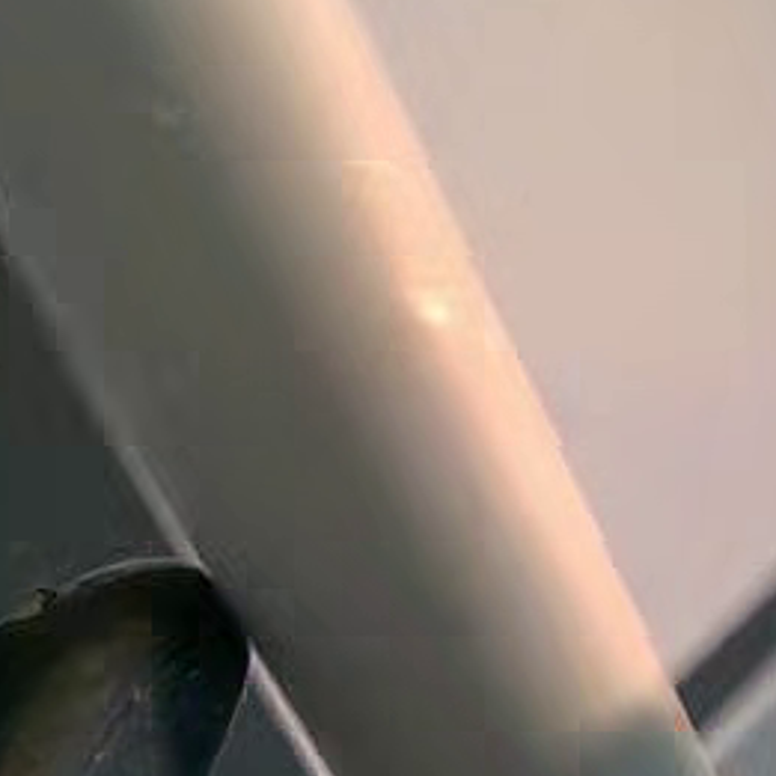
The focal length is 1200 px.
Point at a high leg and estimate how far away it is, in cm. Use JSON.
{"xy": [393, 379], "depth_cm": 7.9}
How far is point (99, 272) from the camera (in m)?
0.077
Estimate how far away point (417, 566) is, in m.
0.081
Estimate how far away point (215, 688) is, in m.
0.087
